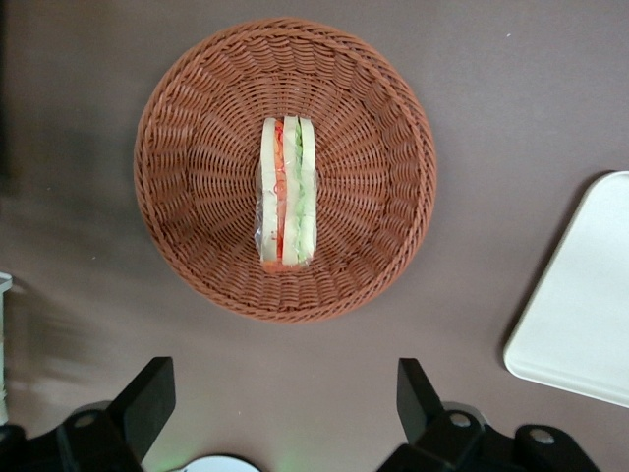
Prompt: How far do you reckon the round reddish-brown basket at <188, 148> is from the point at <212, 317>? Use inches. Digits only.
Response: 8.2

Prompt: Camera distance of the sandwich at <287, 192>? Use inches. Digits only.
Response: 13.1

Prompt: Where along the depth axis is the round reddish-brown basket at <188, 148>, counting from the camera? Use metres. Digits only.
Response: 0.403

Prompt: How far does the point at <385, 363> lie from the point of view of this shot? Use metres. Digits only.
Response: 0.489

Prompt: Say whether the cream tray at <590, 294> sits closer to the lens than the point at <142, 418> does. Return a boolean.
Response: false

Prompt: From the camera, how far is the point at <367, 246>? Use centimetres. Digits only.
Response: 42.2

